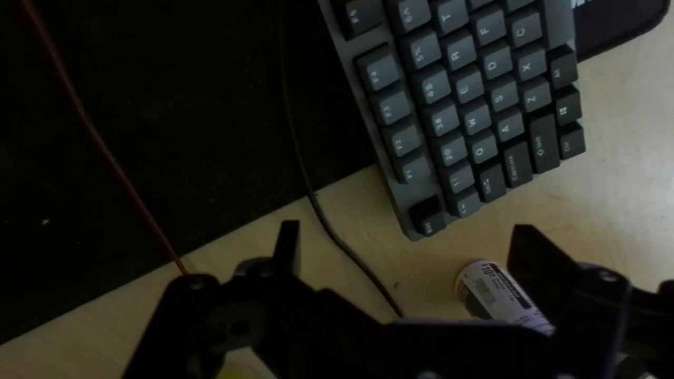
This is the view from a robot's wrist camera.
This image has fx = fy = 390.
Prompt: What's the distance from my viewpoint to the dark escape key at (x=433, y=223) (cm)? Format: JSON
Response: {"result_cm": 22.4}

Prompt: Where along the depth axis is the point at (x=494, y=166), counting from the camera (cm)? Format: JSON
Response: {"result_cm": 22.2}

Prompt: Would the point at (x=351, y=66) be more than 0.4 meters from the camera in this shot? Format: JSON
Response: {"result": false}

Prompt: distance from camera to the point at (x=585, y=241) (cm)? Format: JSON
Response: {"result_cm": 30.8}

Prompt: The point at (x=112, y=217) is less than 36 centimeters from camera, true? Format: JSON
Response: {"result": true}

